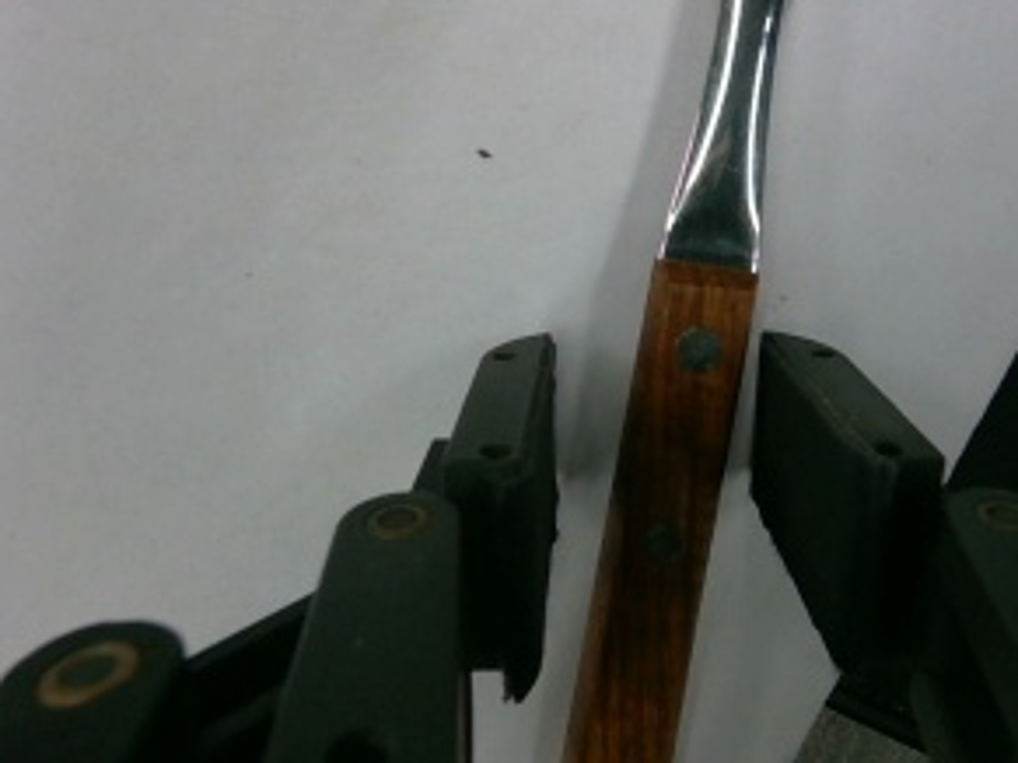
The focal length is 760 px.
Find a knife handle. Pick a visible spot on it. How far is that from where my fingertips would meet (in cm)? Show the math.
Where the fingertips would meet: at (659, 393), depth: about 11.4 cm
Knife handle: at (701, 299), depth: about 9.3 cm
Forward = object depth - fingertip depth = 9.3 - 11.4 = -2.1 cm
Right of the fingertips: about 0.3 cm
Down from the fingertips: about -1.3 cm
Distance = sqrt(forward^2 + right^2 + down^2) = sqrt((-2.1)^2 + 0.3^2 + (-1.3)^2) = 2.5 cm
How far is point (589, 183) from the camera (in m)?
0.107
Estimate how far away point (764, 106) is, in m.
0.104
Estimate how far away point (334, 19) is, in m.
0.104
